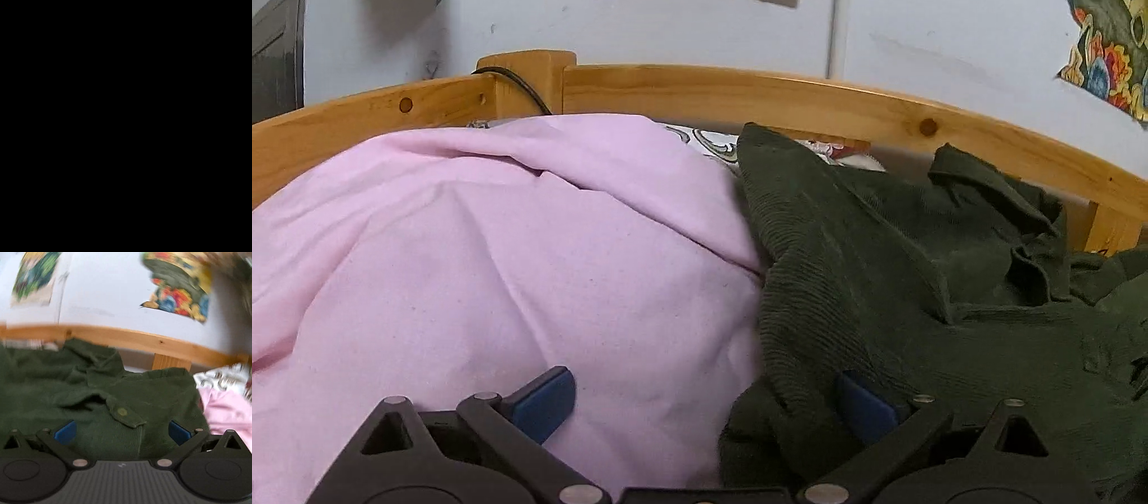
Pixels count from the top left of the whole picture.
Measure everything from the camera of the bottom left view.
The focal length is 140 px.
1. Can you tell how far pixel column 97, row 349 is from the camera?
[A] 9.3 cm
[B] 37.1 cm
[C] 4.6 cm
[D] 18.6 cm
B
2. closest to cam between pixel column 224, row 401 and pixel column 194, row 321?
[A] pixel column 224, row 401
[B] pixel column 194, row 321
A
3. In this photo, does pixel column 112, row 386 lie less than 42 cm from the point the shot was taken from?
[A] Yes
[B] No
A
4. What's the distance between pixel column 97, row 335 and pixel column 165, row 458?
[A] 252.3 cm
[B] 138.3 cm
[C] 75.8 cm
[D] 41.6 cm
D
5. Which is closer to where the photo was taken from, pixel column 107, row 294 or pixel column 165, row 458?
[A] pixel column 165, row 458
[B] pixel column 107, row 294
A
6. Range to pixel column 97, row 335?
[A] 27.3 cm
[B] 42.1 cm
B
7. Using depth, how far is pixel column 97, row 349 from pixel column 224, row 401?
[A] 32.6 cm
[B] 19.7 cm
A
